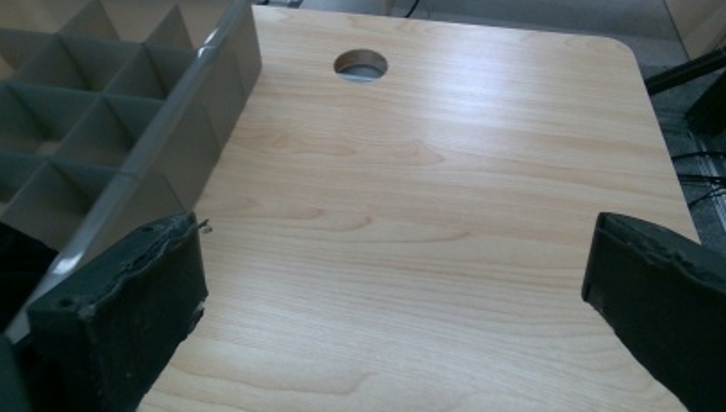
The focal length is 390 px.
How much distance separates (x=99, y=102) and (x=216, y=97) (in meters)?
0.076

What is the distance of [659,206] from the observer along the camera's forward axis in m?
0.264

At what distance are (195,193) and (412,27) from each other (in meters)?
0.265

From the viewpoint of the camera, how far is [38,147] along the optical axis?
0.964 ft

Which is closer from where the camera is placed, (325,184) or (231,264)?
(231,264)

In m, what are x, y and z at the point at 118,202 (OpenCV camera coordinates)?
(-0.111, -0.002, 0.175)

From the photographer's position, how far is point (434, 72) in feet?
1.130

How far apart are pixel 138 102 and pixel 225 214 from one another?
9.5cm

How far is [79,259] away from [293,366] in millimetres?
114

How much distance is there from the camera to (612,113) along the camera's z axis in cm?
31.4

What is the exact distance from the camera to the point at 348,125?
12.10 inches

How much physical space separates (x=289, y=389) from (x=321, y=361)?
0.021 metres

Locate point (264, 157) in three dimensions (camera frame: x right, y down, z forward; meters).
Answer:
(-0.073, -0.036, 0.290)

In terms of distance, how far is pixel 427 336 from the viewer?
0.217m

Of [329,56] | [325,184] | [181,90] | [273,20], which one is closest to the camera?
[181,90]

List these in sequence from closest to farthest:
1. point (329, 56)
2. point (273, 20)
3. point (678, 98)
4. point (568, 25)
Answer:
point (329, 56)
point (273, 20)
point (678, 98)
point (568, 25)

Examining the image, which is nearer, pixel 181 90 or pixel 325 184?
pixel 181 90

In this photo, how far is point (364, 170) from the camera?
282mm

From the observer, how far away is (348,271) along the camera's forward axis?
9.39 inches

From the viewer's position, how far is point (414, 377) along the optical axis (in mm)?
205

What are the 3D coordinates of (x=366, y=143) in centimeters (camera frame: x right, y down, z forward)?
(0.3, -4.8, 29.7)

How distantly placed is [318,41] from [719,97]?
1265 mm

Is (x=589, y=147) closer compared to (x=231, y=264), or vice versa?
(x=231, y=264)
